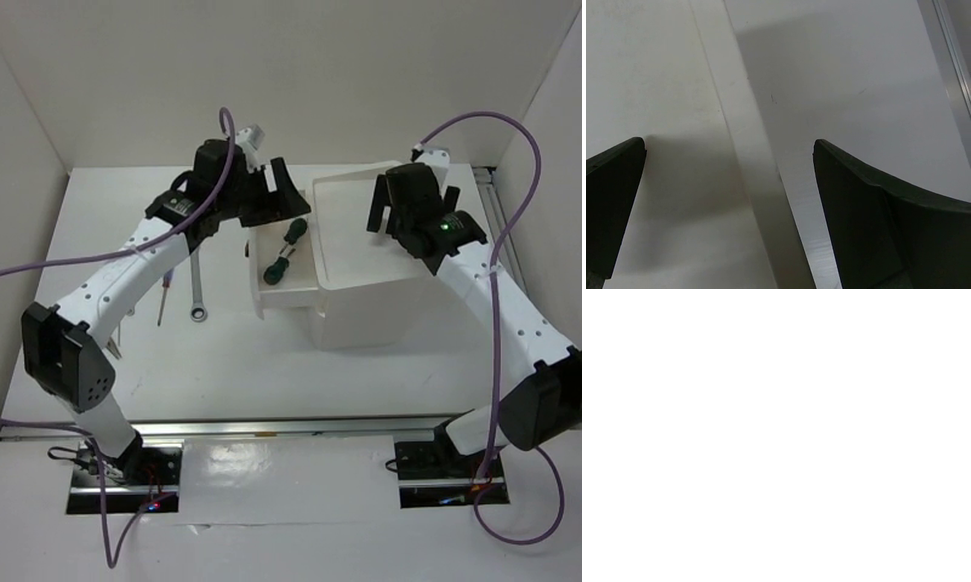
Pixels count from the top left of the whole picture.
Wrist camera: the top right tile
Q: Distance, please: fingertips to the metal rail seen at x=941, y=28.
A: 0.436 metres.
